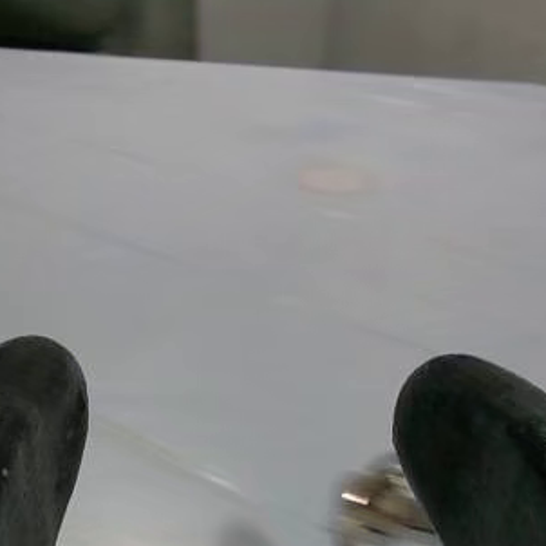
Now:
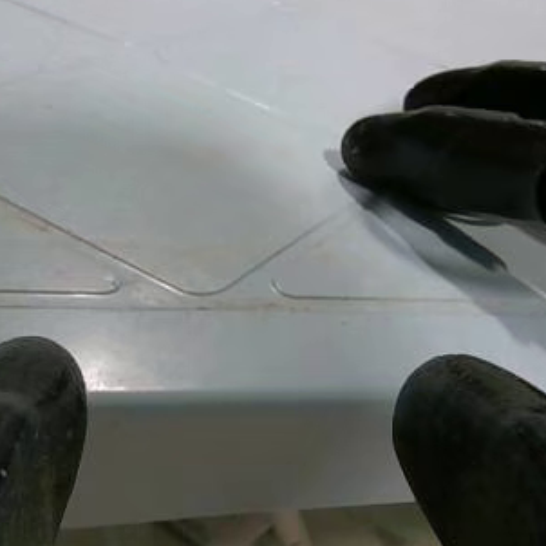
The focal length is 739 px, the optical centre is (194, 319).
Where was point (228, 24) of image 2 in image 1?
[169, 320]
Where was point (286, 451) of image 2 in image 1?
out of view
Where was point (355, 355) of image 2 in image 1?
out of view
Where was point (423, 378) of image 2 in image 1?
on the gripper
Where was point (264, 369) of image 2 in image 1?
out of view
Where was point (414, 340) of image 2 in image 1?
out of view
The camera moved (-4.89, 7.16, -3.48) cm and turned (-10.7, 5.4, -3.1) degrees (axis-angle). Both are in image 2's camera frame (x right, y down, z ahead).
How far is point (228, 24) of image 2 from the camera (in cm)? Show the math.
Same point in image 1: (169, 320)
Lens distortion: small
Corrected for the turn = (169, 320) rotated by (10.7, -5.4, 3.1) degrees = (101, 176)
Parallax in y = 176 - 24 = 152 px
Pixels from centre = 176 - 319 = -143 px
Depth = (focal length * move down - pixels from centre * move ahead) / parallax = (739 * 7.16 - (-143) * (-3.48)) / 152 = (5291.24 - 497.64) / 152 = 4793.6 / 152 = 31.5 cm
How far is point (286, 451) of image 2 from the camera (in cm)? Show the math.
Same point in image 1: out of view, so can't triangulate
Depth by eye ≈ 16.5 cm
